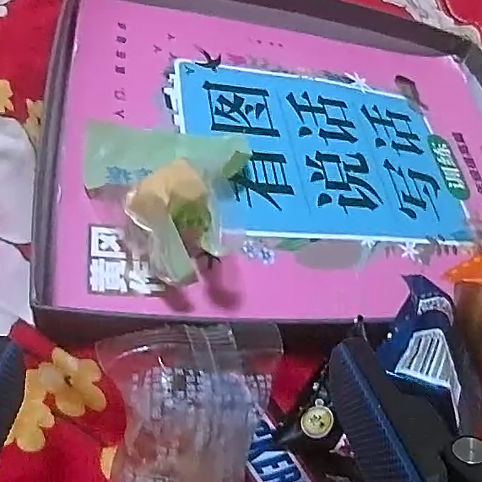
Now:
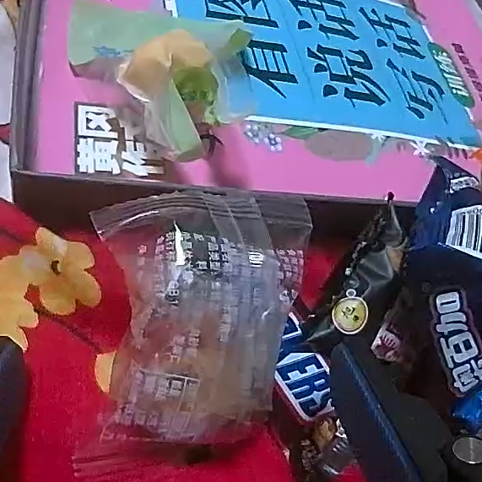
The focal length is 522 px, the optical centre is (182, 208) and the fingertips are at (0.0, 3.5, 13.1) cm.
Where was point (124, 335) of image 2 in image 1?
[121, 441]
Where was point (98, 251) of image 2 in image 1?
[102, 370]
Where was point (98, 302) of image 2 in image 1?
[103, 408]
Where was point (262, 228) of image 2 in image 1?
[236, 357]
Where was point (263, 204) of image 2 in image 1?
[239, 335]
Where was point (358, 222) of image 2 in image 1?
[328, 342]
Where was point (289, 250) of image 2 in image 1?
[259, 375]
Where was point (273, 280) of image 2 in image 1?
[243, 401]
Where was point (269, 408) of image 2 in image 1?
out of view
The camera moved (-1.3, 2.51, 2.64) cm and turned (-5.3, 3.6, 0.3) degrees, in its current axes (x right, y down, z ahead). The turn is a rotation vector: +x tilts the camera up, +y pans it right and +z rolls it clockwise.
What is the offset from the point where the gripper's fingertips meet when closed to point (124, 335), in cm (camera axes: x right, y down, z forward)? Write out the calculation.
In image 1: (121, 441)
Lens distortion: too large to triangulate
Estimated depth ≈ 11.9 cm
Right of the camera = (x - centre x) · depth / focal length = (124 - 182) · 11.9 / 522 = -1.3 cm
Down from the camera = (y - centre y) · depth / focal length = (335 - 208) · 11.9 / 522 = 2.9 cm
Offset = (right, down, depth) - fingertips = (-1.3, 2.9, 11.9) - (0.0, 3.5, 13.1) = (-1.3, -0.6, -1.2) cm
Is that point where the fingertips would close? yes
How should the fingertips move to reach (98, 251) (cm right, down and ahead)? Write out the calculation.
In image 1: (102, 370)
Lens distortion: too large to triangulate
Estimated depth ≈ 14.3 cm
Right of the camera = (x - centre x) · depth / focal length = (98 - 182) · 14.3 / 522 = -2.3 cm
Down from the camera = (y - centre y) · depth / focal length = (251 - 208) · 14.3 / 522 = 1.2 cm
Offset = (right, down, depth) - fingertips = (-2.3, 1.2, 14.3) - (0.0, 3.5, 13.1) = (-2.3, -2.3, 1.2) cm
Is that point where the fingertips would close? no
